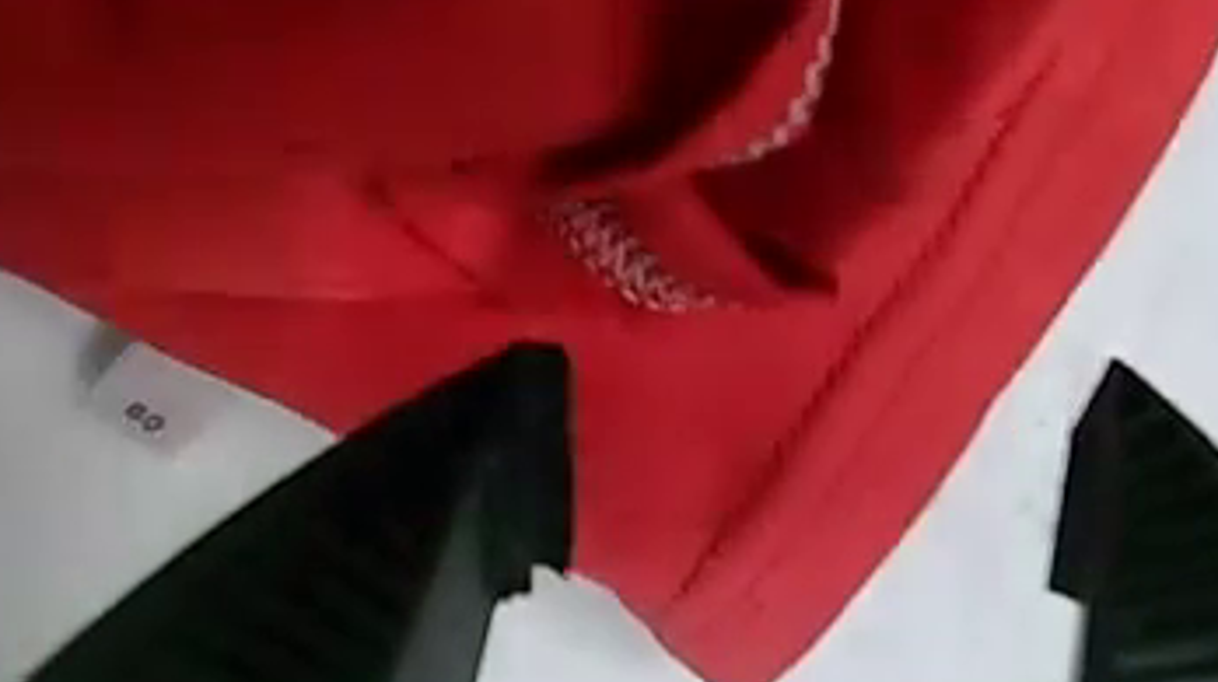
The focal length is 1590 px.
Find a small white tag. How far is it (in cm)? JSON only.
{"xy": [155, 400], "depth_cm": 18.8}
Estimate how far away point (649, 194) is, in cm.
16.4
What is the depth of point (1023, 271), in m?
0.18
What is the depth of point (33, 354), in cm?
18.7
